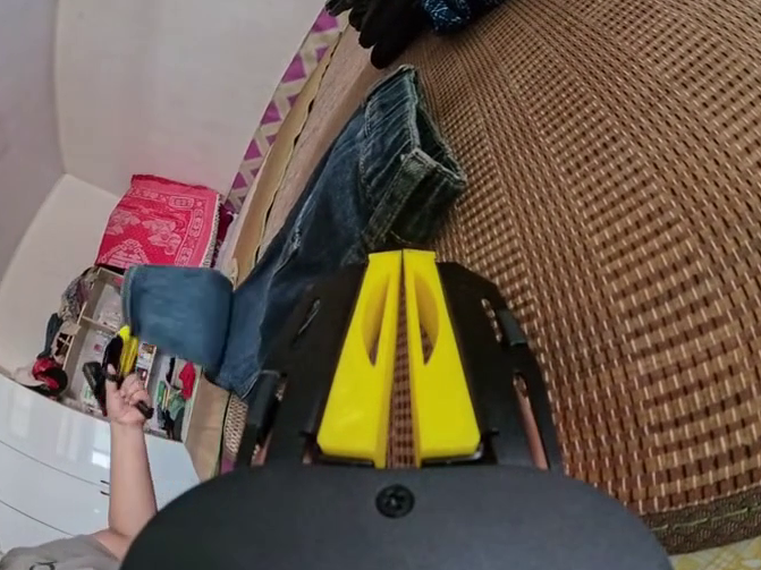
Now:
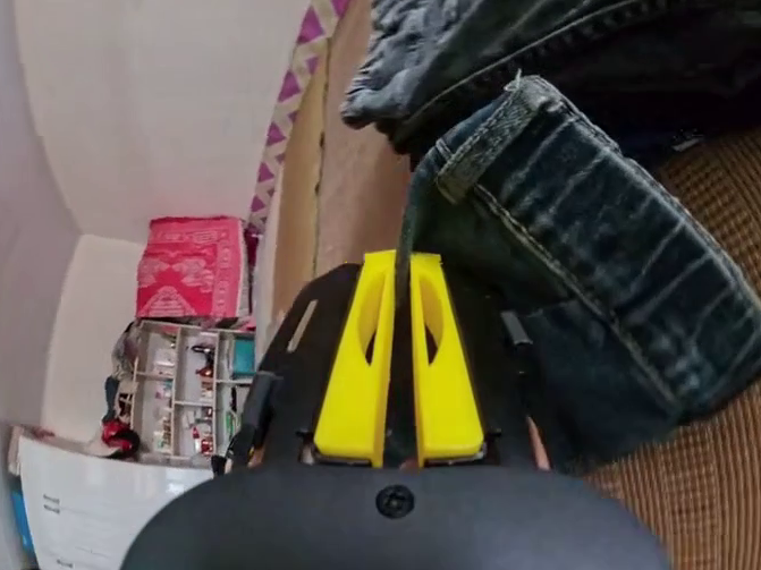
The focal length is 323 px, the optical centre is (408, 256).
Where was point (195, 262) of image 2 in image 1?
[166, 224]
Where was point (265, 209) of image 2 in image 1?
[246, 188]
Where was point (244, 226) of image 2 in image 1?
[221, 201]
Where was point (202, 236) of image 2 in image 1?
[179, 200]
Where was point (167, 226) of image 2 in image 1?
[147, 183]
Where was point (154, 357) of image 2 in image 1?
[103, 307]
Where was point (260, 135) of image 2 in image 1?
[258, 112]
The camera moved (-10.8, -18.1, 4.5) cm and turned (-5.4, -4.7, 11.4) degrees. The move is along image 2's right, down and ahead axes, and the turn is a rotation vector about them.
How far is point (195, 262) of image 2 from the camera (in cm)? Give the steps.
Match in image 1: (166, 224)
Lens distortion: too large to triangulate
Estimated depth ≈ 268.6 cm
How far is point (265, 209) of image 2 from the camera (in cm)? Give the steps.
Match in image 1: (246, 188)
Lens distortion: too large to triangulate
Estimated depth ≈ 289.5 cm
